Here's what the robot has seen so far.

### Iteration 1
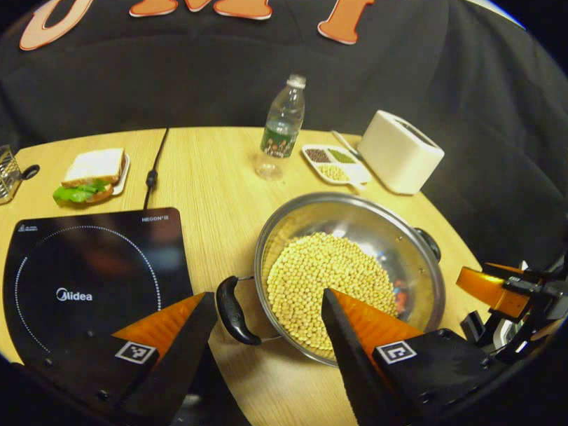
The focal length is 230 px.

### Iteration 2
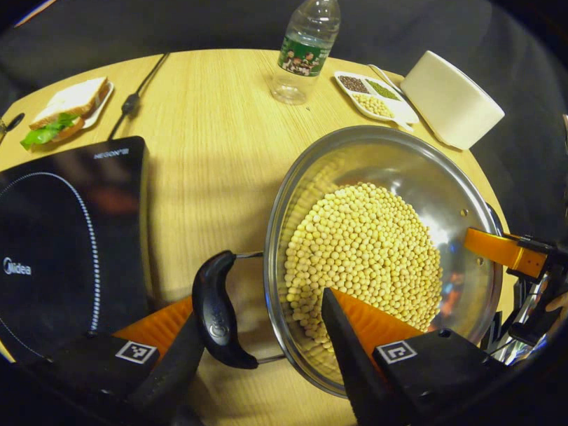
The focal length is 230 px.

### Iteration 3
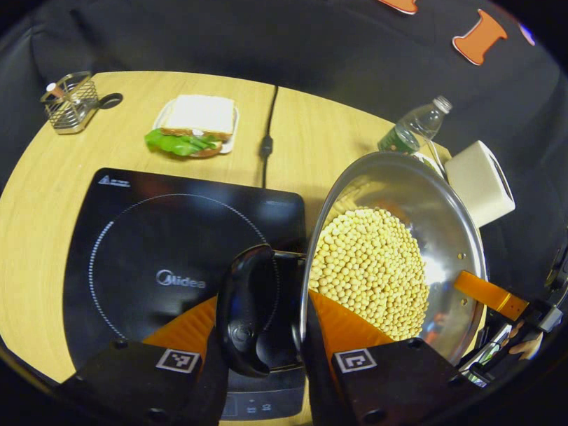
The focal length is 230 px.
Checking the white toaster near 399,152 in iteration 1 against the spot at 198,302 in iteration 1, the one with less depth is the spot at 198,302 in iteration 1.
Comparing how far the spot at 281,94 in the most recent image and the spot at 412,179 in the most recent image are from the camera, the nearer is the spot at 412,179 in the most recent image.
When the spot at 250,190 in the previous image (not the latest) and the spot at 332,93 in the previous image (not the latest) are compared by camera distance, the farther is the spot at 332,93 in the previous image (not the latest).
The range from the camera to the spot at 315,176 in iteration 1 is 390 millimetres.
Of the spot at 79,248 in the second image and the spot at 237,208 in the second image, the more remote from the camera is the spot at 237,208 in the second image.
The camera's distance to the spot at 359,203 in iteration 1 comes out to 271 millimetres.
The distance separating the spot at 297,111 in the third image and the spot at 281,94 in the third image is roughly 52 millimetres.
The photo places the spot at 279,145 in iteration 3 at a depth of 255 millimetres.
